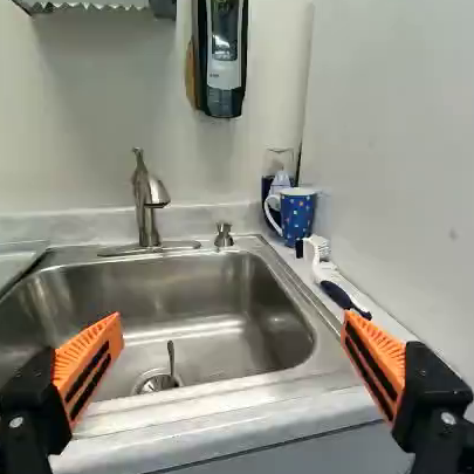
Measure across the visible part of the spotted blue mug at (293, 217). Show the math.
True size ≈ 12.8 cm
Edge pixels: (266, 217), (314, 217)
Size in the image = 314 − 266 = 48 px
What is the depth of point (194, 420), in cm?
30.4
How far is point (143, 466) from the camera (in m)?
0.284
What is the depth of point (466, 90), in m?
0.318
